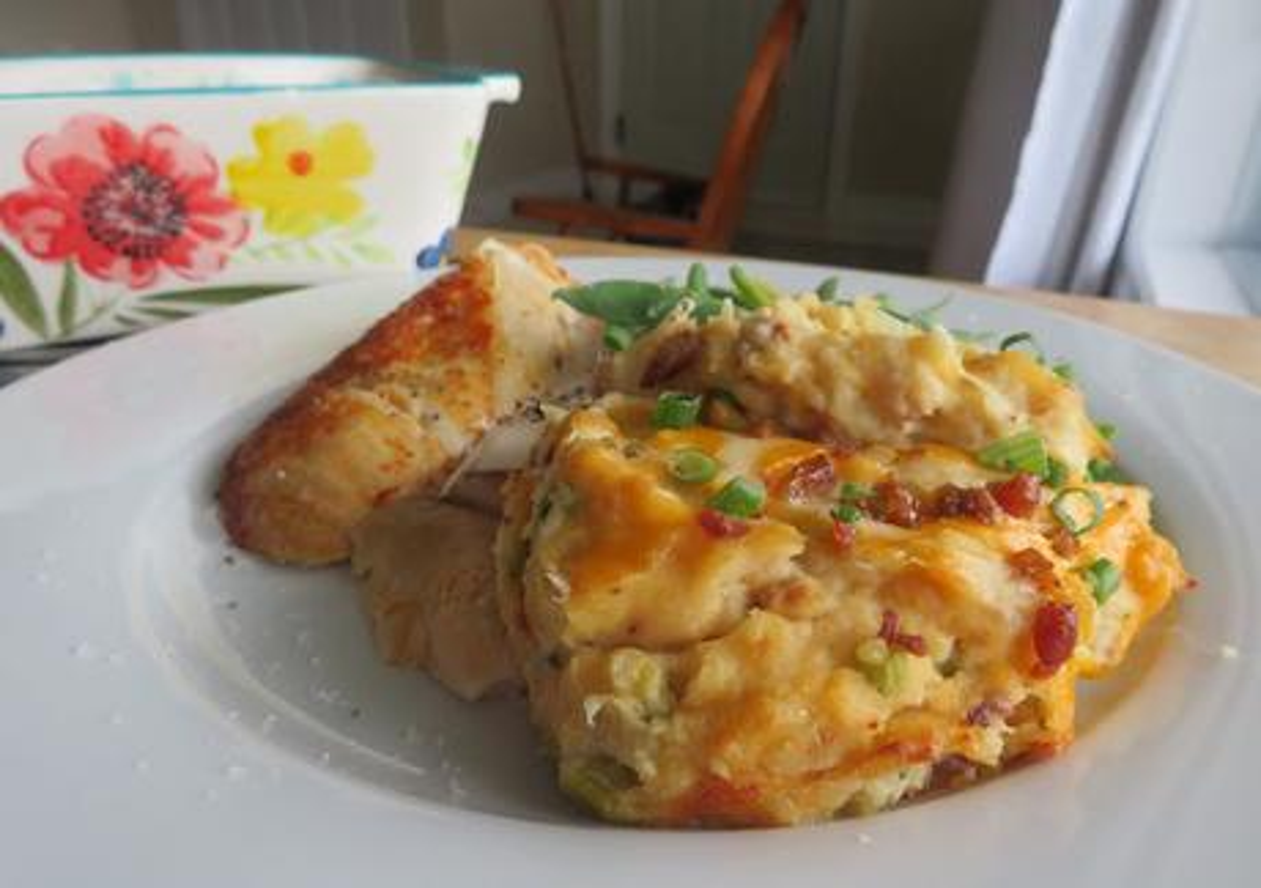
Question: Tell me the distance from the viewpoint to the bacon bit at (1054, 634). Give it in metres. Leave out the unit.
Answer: 0.238

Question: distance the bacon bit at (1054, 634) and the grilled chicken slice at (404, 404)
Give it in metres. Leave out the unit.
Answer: 0.132

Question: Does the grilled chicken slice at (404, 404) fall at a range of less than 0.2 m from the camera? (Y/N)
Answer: N

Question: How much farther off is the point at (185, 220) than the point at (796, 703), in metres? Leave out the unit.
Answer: 0.111

